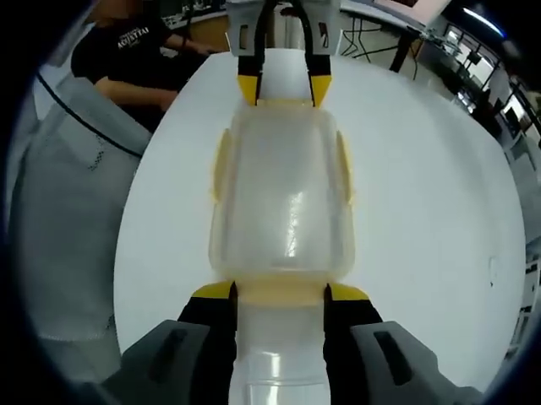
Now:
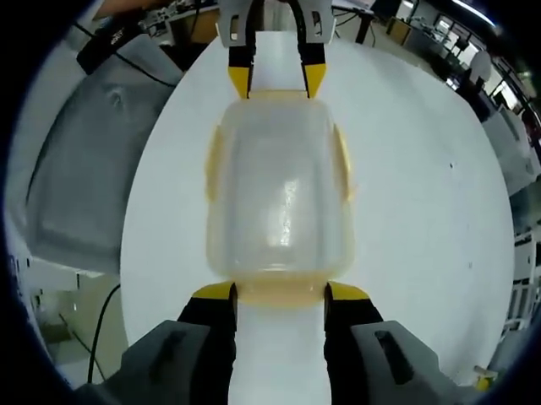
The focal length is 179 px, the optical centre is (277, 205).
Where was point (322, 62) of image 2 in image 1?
moved
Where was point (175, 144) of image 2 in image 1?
[150, 313]
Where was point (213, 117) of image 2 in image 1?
[195, 282]
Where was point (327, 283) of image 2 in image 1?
on the gripper
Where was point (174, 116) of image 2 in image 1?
[136, 247]
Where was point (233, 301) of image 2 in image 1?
on the gripper
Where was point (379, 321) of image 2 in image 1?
on the gripper
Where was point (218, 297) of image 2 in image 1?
on the gripper
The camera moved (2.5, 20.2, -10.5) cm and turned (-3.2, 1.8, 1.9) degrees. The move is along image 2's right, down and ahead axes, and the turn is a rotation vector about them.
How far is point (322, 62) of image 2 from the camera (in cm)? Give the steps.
Match in image 1: it moved, so can't triangulate
Estimated depth ≈ 12.3 cm
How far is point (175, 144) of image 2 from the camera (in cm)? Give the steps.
Match in image 1: (150, 313)
Lens distortion: too large to triangulate
Estimated depth ≈ 23.0 cm
